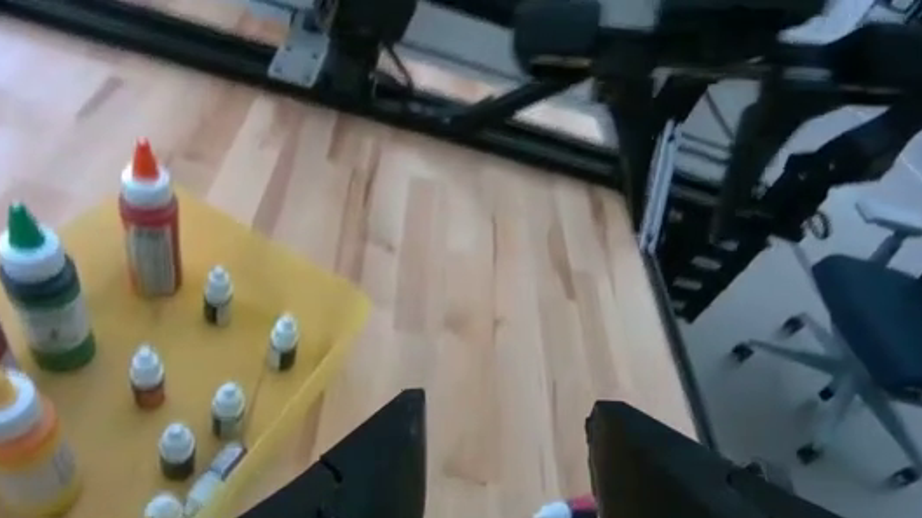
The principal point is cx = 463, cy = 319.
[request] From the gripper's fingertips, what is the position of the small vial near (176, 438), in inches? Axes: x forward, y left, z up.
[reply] (7.8, 6.6, -1.8)
